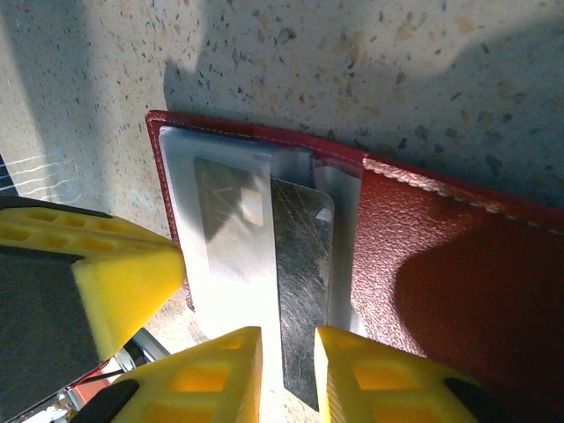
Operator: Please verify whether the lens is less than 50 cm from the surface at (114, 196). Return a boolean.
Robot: True
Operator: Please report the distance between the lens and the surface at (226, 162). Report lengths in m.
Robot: The surface at (226, 162) lies at roughly 0.104 m from the camera.
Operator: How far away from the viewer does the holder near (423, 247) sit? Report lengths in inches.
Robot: The camera sees the holder near (423, 247) at a depth of 2.9 in.
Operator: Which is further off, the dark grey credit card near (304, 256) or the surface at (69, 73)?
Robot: Between the surface at (69, 73) and the dark grey credit card near (304, 256), the one that lies farther from the camera is the surface at (69, 73).
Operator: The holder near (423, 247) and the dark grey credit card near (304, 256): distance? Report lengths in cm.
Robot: Measured point to point, the holder near (423, 247) and the dark grey credit card near (304, 256) are 3.4 cm apart.
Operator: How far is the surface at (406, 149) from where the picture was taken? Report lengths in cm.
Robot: The surface at (406, 149) sits 7.6 cm from the camera.
